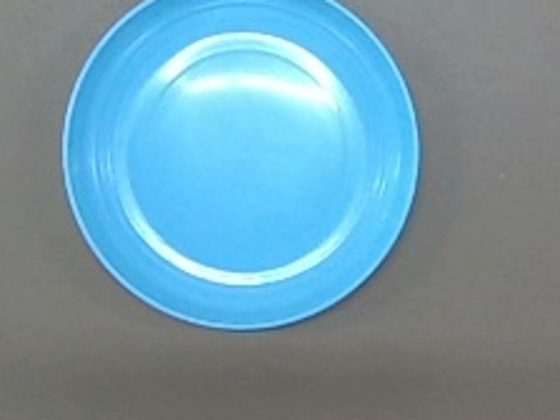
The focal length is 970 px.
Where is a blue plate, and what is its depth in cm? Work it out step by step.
Position in the image: (238, 126)
Opposite edges: (63, 152), (416, 152)
Size in the image = 416 - 63 = 353 px
True size: about 19.6 cm
Distance from the camera = focal length * true size / size in the image = 970 * 19.6 / 353 = 53.9 cm
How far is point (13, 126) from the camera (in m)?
0.561
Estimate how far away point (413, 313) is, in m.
0.569
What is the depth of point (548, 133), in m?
0.566
